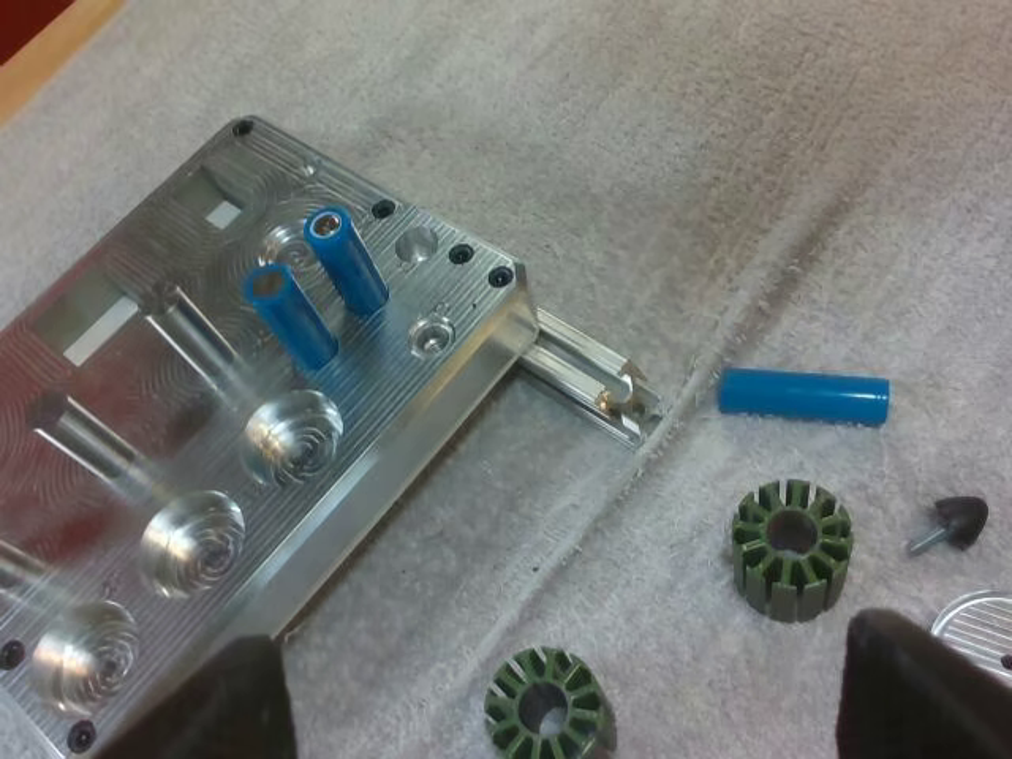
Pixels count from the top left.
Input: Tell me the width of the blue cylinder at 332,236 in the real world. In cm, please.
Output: 1.7 cm
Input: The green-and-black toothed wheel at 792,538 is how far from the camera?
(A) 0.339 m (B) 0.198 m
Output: A
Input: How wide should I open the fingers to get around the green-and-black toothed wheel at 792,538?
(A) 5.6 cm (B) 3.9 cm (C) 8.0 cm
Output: B
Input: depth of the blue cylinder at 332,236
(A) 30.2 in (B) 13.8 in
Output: B
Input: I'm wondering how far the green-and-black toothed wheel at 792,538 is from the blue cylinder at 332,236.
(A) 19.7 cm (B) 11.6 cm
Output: A
